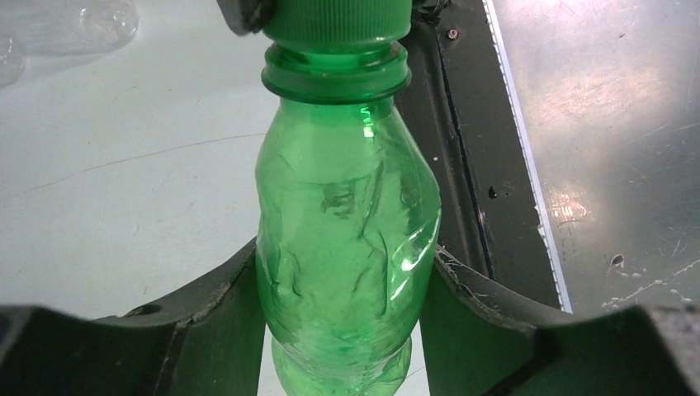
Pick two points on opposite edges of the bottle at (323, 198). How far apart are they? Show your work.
True size ≈ 5.0 cm
Opposite edges: (259, 198), (439, 198)
Apparent size = 439 - 259 = 180 px
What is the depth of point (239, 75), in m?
0.340
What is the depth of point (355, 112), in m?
0.073
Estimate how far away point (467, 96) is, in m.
0.348
